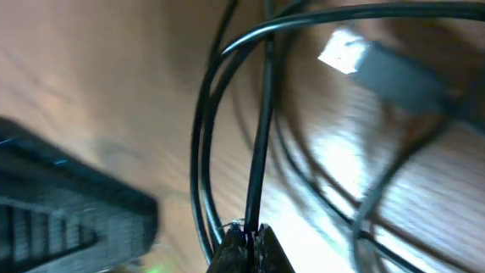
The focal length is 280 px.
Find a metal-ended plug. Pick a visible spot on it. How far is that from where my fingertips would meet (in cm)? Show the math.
Where the fingertips would meet: pixel (243, 252), depth ≈ 9.5 cm
Metal-ended plug: pixel (345, 51), depth ≈ 12.5 cm
Ahead = object depth - fingertip depth = 12.5 - 9.5 = 3.0 cm
Right of the fingertips ≈ 4.7 cm
Down from the fingertips ≈ -8.0 cm
Distance = √(ahead² + right² + down²) = √(3.0² + 4.7² + (-8.0)²) = 9.8 cm
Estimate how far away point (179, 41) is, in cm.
19.2
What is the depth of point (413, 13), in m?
0.10
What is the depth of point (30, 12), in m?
0.35
